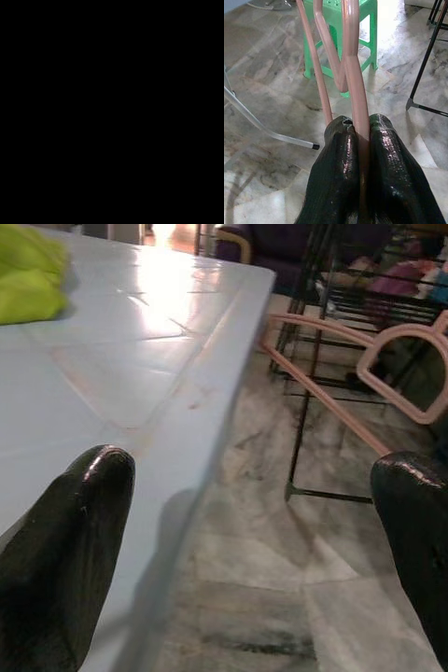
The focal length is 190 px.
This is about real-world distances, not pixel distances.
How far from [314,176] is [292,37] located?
4.633ft

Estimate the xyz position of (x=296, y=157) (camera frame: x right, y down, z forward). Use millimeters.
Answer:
(-170, 194, 829)

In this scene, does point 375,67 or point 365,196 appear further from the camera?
point 375,67

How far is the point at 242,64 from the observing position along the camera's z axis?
1.183 m

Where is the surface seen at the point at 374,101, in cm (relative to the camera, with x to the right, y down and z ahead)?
(20.0, -5.4, 98.1)

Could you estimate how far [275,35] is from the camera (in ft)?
4.413

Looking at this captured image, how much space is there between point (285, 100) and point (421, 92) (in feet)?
2.390

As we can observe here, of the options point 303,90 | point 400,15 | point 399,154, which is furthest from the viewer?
point 400,15

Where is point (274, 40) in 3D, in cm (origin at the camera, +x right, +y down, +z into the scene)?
(-41.6, -48.7, 131.3)

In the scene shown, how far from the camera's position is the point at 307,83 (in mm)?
1070

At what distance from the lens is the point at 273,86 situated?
1064 mm

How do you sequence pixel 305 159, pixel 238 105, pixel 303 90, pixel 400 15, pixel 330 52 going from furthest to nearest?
pixel 400 15 → pixel 303 90 → pixel 305 159 → pixel 238 105 → pixel 330 52

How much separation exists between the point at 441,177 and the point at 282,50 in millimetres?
1138

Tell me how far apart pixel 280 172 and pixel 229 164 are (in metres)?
0.193

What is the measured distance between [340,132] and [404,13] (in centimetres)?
169.3

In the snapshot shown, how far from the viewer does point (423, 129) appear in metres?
0.879

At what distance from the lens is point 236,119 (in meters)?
0.947

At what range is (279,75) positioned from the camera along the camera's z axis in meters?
1.117

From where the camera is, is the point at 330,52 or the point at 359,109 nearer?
the point at 359,109

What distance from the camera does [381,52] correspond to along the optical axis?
120.3cm

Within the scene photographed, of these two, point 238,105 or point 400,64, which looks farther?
point 400,64

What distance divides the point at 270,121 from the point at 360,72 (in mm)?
918

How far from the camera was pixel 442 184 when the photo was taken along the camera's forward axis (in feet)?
2.437
